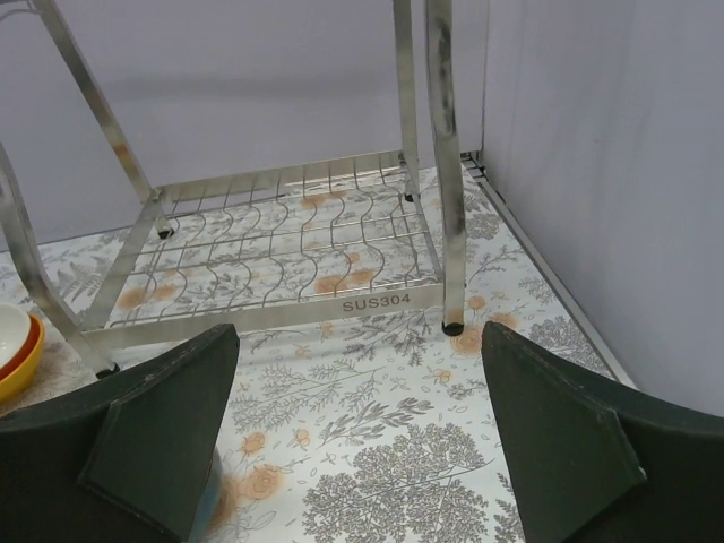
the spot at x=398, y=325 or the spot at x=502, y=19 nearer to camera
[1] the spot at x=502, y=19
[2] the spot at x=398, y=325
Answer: [2] the spot at x=398, y=325
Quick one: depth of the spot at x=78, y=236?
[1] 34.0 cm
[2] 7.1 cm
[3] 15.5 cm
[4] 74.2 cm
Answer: [4] 74.2 cm
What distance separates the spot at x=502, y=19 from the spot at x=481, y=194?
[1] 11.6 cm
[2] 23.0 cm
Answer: [2] 23.0 cm
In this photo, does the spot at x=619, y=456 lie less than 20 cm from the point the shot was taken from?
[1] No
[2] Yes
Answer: [2] Yes
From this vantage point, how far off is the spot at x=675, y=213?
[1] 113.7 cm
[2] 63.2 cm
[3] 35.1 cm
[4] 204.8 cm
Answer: [3] 35.1 cm
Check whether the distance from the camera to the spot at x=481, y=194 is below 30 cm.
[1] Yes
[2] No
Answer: [2] No
